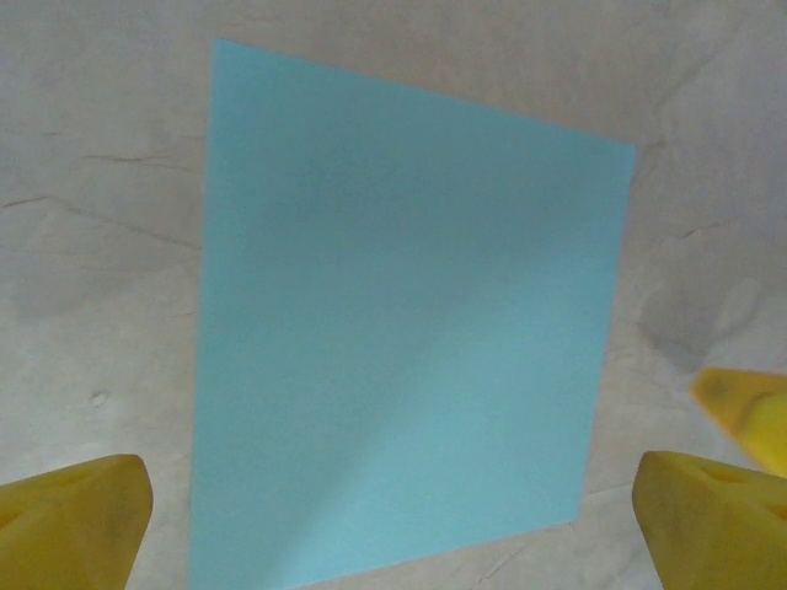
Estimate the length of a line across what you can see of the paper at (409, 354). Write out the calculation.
True size ≈ 19.5 cm
Opposite edges: (399, 560), (424, 91)
Size in the image = sqrt((424 - 399)^2 + (560 - 91)^2) = 470 px
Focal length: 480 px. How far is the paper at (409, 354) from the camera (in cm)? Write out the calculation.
Distance from the camera = focal length * true size / size in the image = 480 * 19.5 / 470 = 19.9 cm
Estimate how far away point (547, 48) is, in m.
0.201
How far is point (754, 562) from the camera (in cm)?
6.5
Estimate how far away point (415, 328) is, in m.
0.195
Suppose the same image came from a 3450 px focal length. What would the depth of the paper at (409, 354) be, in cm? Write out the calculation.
Distance from the camera = focal length * true size / size in the image = 3450 * 19.5 / 470 = 143.1 cm
